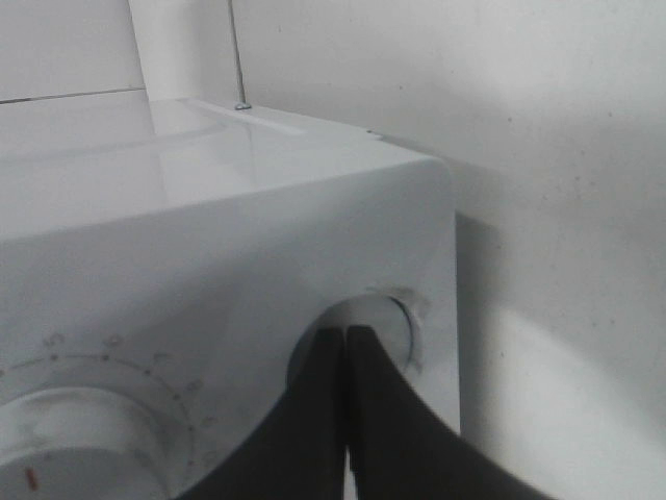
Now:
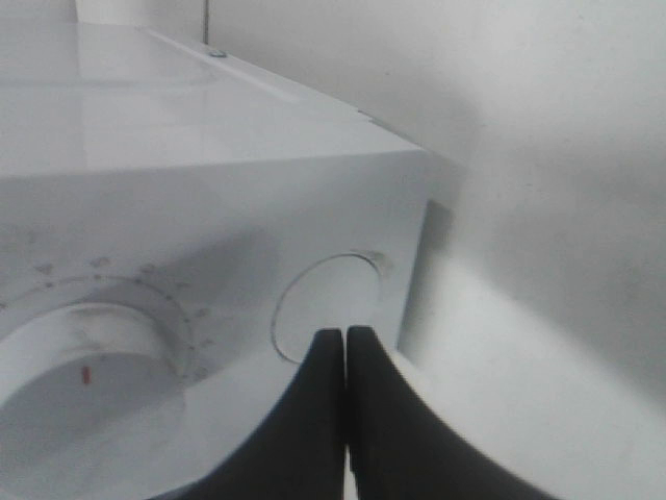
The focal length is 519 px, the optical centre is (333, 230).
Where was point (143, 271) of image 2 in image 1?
[109, 344]
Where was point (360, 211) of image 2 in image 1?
[370, 241]
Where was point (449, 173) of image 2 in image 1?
[484, 183]
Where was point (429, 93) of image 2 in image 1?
[447, 98]
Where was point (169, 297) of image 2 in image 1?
[147, 371]
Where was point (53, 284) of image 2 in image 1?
[4, 372]
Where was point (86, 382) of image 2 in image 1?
[34, 488]
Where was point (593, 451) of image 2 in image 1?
out of view
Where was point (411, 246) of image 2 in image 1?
[446, 275]
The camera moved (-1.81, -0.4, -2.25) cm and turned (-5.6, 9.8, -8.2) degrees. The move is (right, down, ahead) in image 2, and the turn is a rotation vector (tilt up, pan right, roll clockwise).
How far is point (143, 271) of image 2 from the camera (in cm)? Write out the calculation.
Same point in image 1: (109, 344)
Lens distortion: small
Corrected for the turn = (109, 344) rotated by (5.6, -9.8, 8.2) degrees = (-13, 258)
Shift in x = -13 − 143 = -156 px
Pixels from centre = -13 − 333 = -346 px
Depth = (focal length × move right − pixels from centre × move ahead) ÷ shift = (519 × (-1.81) − (-346) × (-2.25)) ÷ (-156) = (-939.39 − 778.5) ÷ (-156) = -1717.89 ÷ (-156) = 11.0 cm
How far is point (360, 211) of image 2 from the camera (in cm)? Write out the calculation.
Same point in image 1: (370, 241)
Lens distortion: small
Corrected for the turn = (370, 241) rotated by (5.6, -9.8, 8.2) degrees = (283, 189)
Shift in x = 283 − 360 = -77 px
Pixels from centre = 283 − 333 = -50 px
Depth = (focal length × move right − pixels from centre × move ahead) ÷ shift = (519 × (-1.81) − (-50) × (-2.25)) ÷ (-77) = (-939.39 − 112.5) ÷ (-77) = -1051.89 ÷ (-77) = 13.7 cm
